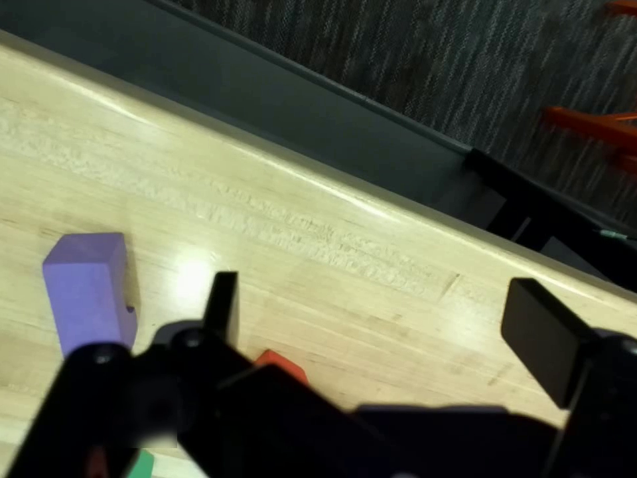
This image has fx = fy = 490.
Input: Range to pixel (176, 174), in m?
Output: 0.29 m.
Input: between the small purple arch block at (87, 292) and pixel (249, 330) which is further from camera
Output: Pixel (249, 330).
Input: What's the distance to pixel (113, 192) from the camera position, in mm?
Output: 287 mm.
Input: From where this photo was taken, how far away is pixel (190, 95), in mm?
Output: 1252 mm.
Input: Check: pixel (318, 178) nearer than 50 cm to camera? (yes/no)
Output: Yes.
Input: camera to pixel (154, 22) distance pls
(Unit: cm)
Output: 117 cm.
